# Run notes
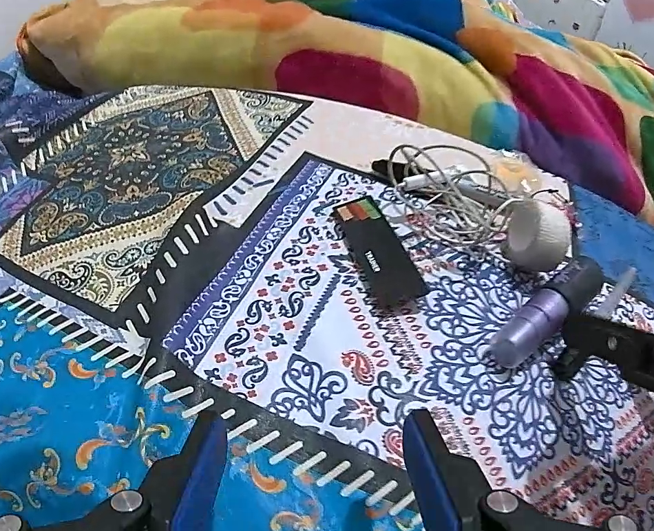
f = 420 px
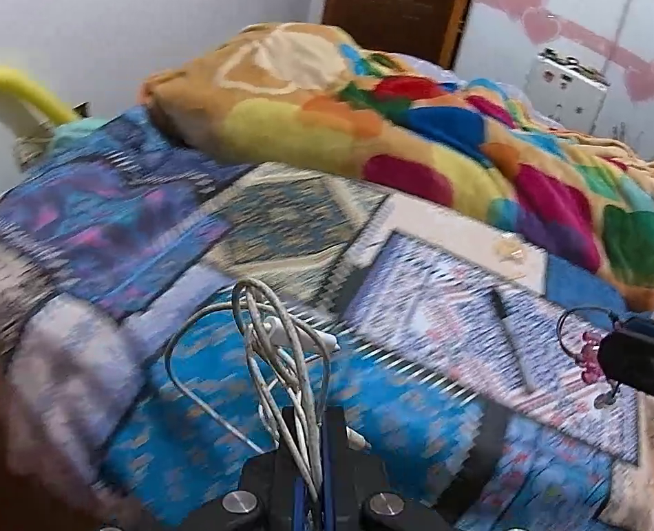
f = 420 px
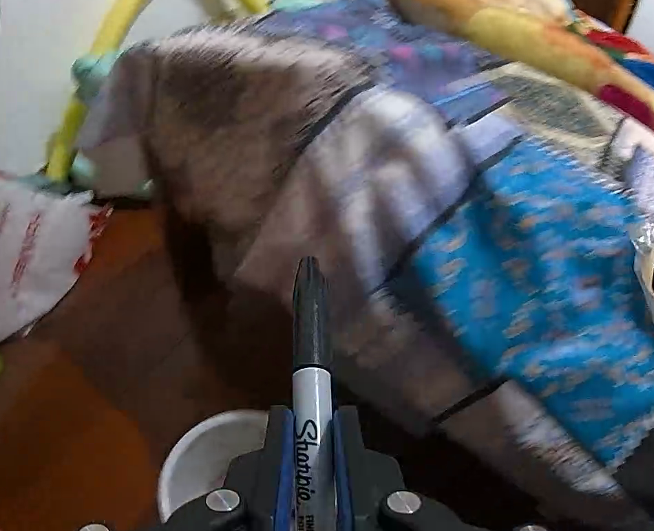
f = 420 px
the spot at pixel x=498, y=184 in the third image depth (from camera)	30 cm
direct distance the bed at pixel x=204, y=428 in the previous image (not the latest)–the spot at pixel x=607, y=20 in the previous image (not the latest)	244 cm
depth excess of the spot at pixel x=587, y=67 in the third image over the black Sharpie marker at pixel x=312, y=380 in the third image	39 cm
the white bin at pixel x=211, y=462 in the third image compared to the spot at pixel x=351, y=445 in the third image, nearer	The spot at pixel x=351, y=445 in the third image
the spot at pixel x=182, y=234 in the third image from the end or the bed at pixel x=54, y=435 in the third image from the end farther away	The spot at pixel x=182, y=234 in the third image from the end
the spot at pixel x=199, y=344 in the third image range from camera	71 cm
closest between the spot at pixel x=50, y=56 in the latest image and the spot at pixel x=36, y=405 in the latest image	The spot at pixel x=36, y=405 in the latest image
